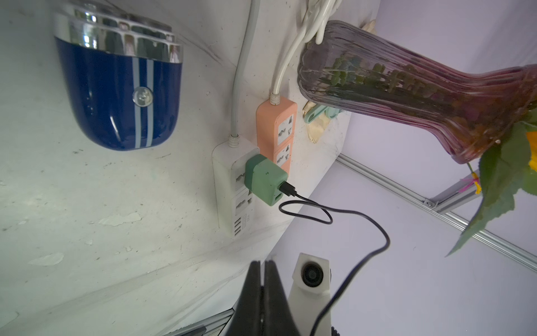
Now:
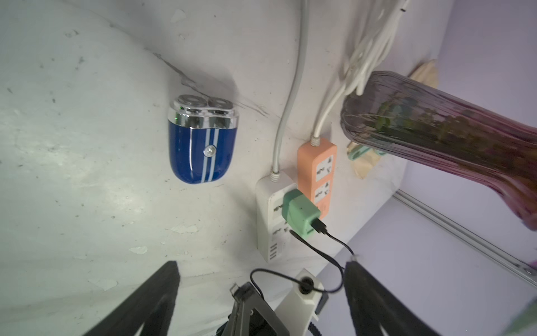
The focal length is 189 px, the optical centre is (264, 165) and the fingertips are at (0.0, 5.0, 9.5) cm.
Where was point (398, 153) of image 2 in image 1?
[352, 108]
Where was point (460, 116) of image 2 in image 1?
[409, 64]
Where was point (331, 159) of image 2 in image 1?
[291, 119]
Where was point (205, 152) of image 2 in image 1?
[135, 98]
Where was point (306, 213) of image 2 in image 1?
[273, 177]
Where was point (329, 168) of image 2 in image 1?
[289, 129]
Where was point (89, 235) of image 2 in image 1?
out of view
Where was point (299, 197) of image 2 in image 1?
[263, 162]
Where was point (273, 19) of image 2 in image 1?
out of view
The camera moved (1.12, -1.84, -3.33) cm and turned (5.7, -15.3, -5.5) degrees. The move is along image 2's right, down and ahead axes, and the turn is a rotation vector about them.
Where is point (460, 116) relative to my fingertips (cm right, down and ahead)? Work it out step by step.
Same point in image 1: (409, 64)
Lens distortion: small
Without the rotation = (409, 64) rotated by (-5.7, 15.3, 5.5) degrees = (513, 81)
Parallax in x = 513 - 460 = 53 px
Pixels from centre = 513 - 264 = 249 px
Depth = (focal length · move right - pixels from centre · move ahead) / parallax = (189 · 1.12 - 249 · (-3.33)) / 53 = (211.68 - (-829.17)) / 53 = 1040.85 / 53 = 19.6 cm
Right of the camera ≈ 20.5 cm
Down from the camera ≈ -4.8 cm
From the fingertips = (right, down, depth) - fingertips = (20.5, -4.8, 19.6) - (0.0, 5.0, 9.5) = (20.5, -9.8, 10.1) cm
Would closing now pinch that exact spot? no
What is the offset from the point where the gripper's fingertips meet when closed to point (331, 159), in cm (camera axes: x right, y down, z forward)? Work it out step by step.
Same point in image 1: (291, 119)
Lens distortion: small
Without the rotation = (291, 119) rotated by (-5.7, 15.3, 5.5) degrees = (349, 141)
Parallax in x = 349 - 331 = 18 px
Pixels from centre = 349 - 264 = 85 px
Depth = (focal length · move right - pixels from centre · move ahead) / parallax = (189 · 1.12 - 85 · (-3.33)) / 18 = (211.68 - (-283.05)) / 18 = 494.73 / 18 = 27.5 cm
Right of the camera = (x - centre x) · depth / focal length = (331 - 264) · 27.5 / 189 = 9.7 cm
Down from the camera = (y - centre y) · depth / focal length = (159 - 165) · 27.5 / 189 = -0.9 cm
From the fingertips = (right, down, depth) - fingertips = (9.7, -0.9, 27.5) - (0.0, 5.0, 9.5) = (9.7, -5.9, 18.0) cm
Would closing now pinch that exact spot? no
